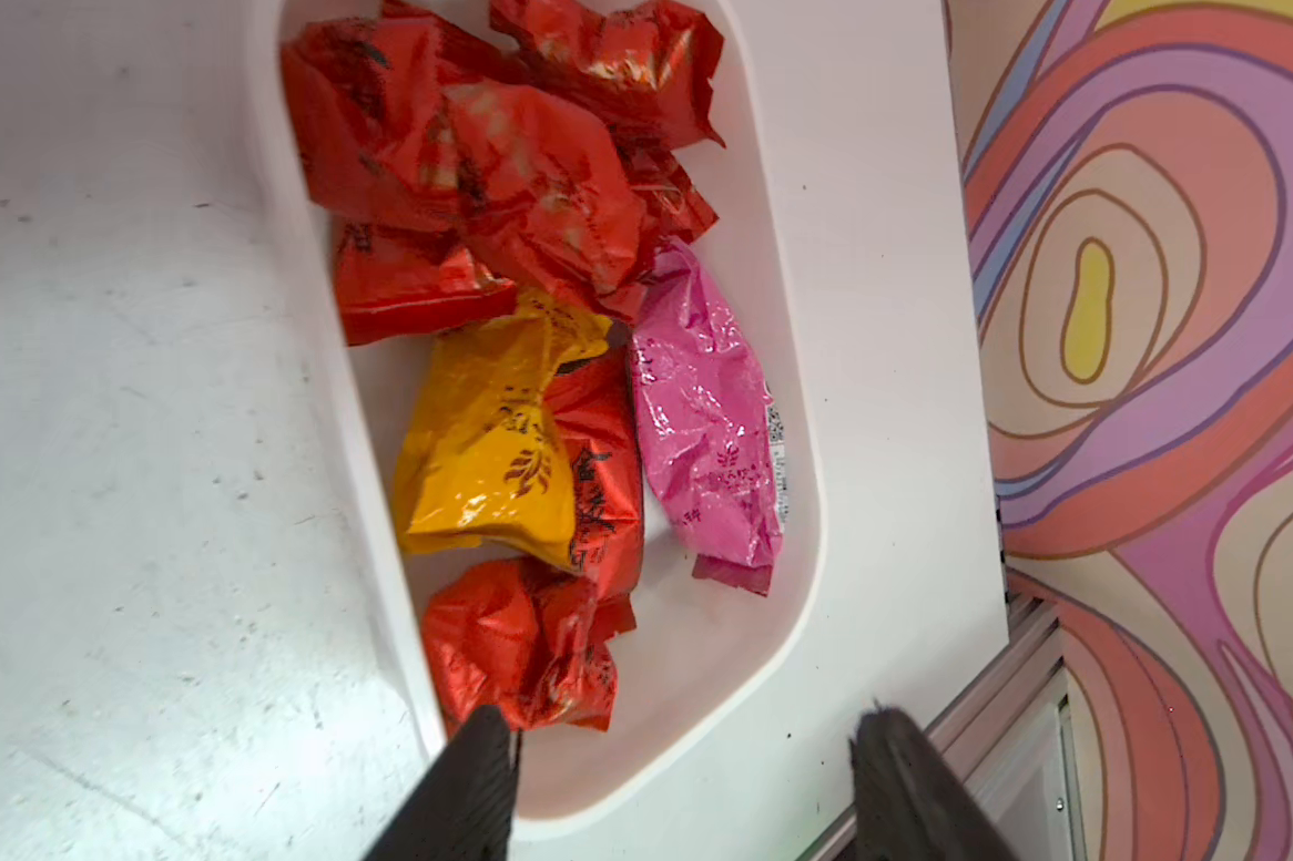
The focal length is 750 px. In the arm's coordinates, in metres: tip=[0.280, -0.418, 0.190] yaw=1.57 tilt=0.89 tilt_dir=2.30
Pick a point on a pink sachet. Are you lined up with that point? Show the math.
Pink sachet: at (704, 408)
Going straight down, the gripper lands at: (288, 549)
Offset right in the picture ~ 0.134 m
Offset up in the picture ~ 0.037 m
Picture right, in the arm's axes = (cos(yaw), sin(yaw)) = (cos(1.57), sin(1.57)) = (0.001, 1.000)
Picture up, in the arm's axes = (-sin(yaw), cos(yaw)) = (-1.000, 0.001)
Move = offset right * picture right + offset up * picture up = 0.134 * (0.001, 1.000) + 0.037 * (-1.000, 0.001) = (-0.037, 0.134) m
New position = tip + move = (0.280, -0.418) + (-0.037, 0.134) = (0.243, -0.284) m
Distance to move = sqrt((-0.037)**2 + 0.134**2) = 0.139 m
Lined up (within 0.02 m)? 0.139 >= 0.02, so no
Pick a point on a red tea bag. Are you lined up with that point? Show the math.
Red tea bag: at (630, 61)
Going straight down, the gripper lands at: (288, 549)
Offset right in the picture ~ 0.077 m
Offset up in the picture ~ 0.141 m
Picture right, in the arm's axes = (cos(yaw), sin(yaw)) = (cos(1.57), sin(1.57)) = (0.001, 1.000)
Picture up, in the arm's axes = (-sin(yaw), cos(yaw)) = (-1.000, 0.001)
Move = offset right * picture right + offset up * picture up = 0.077 * (0.001, 1.000) + 0.141 * (-1.000, 0.001) = (-0.141, 0.077) m
New position = tip + move = (0.280, -0.418) + (-0.141, 0.077) = (0.139, -0.341) m
Distance to move = sqrt((-0.141)**2 + 0.077**2) = 0.161 m
Lined up (within 0.02 m)? 0.161 >= 0.02, so no
